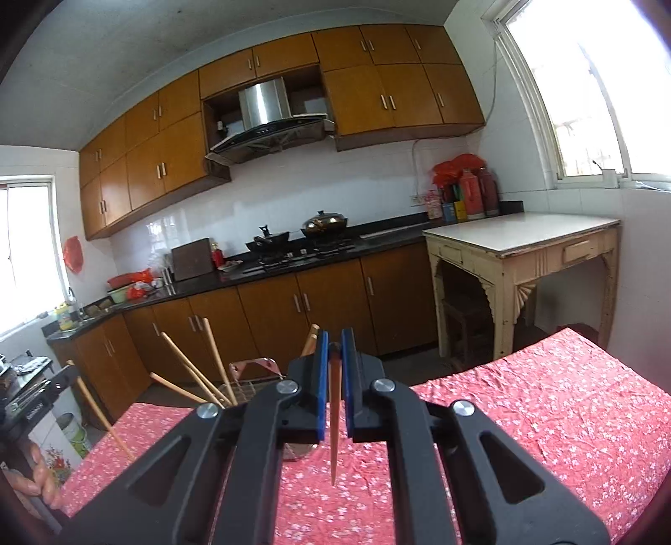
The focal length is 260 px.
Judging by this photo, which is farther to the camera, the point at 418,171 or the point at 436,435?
the point at 418,171

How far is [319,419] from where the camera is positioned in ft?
0.226

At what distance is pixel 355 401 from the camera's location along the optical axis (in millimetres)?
73

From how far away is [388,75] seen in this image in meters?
1.324

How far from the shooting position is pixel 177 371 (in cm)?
157.8

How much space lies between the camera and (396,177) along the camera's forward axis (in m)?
1.819

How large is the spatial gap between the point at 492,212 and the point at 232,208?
1933 millimetres

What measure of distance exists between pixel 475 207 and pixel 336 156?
105.8 centimetres

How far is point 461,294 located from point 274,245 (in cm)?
112.6

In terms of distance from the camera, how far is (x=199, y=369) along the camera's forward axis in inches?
61.56

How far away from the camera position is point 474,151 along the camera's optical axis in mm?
1686

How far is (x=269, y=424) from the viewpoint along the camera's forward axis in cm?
6.1

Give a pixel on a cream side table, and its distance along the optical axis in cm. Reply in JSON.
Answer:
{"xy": [524, 243], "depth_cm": 59.3}

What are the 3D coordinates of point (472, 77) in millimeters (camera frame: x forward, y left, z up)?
(1262, -1003, 1424)

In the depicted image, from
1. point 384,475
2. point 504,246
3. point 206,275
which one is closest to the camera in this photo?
point 384,475

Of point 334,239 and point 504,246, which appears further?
point 334,239

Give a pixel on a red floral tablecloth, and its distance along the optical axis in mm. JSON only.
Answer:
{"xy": [524, 411], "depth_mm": 294}

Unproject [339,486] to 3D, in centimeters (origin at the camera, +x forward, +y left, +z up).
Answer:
(27.1, -0.7, -29.9)

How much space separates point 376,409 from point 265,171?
1999 mm
